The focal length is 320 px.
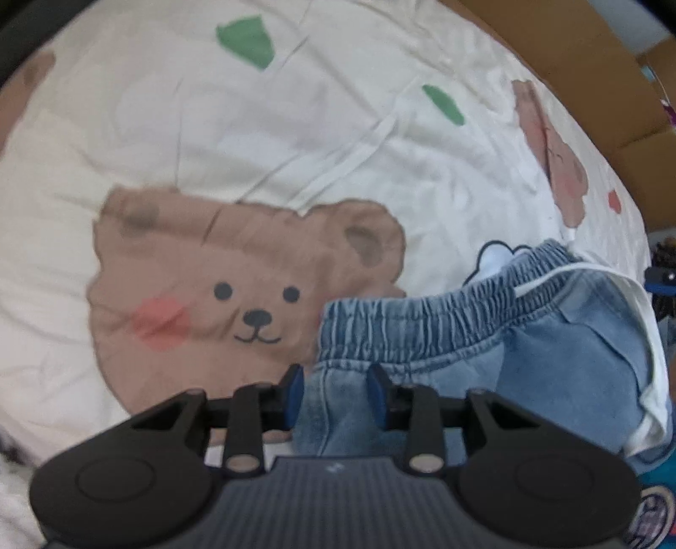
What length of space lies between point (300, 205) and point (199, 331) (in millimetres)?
103

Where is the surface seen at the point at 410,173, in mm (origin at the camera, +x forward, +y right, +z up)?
(235, 61, 97)

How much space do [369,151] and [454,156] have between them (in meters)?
0.09

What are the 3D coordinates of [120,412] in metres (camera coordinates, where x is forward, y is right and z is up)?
(0.150, -0.131, -0.073)

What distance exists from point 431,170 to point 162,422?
0.834 ft

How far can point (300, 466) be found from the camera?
0.213ft

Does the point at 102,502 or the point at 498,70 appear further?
the point at 498,70

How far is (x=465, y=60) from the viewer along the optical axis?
28.8 cm

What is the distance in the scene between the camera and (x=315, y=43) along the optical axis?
0.22m

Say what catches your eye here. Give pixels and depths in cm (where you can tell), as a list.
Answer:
- teal patterned cloth [651, 507]
- white drawstring [646, 312]
- bear-print bedsheet [295, 139]: 20.5 cm
- elastic waistband [422, 320]: 17.3 cm

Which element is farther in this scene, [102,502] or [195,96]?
[195,96]

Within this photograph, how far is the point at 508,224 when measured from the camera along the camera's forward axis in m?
0.26

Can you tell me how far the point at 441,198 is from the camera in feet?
0.80

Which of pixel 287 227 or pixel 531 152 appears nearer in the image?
pixel 287 227

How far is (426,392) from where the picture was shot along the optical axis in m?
0.10

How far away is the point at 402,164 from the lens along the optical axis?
0.768 feet

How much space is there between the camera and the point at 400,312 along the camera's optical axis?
17.2 cm

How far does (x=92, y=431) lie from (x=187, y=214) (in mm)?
154
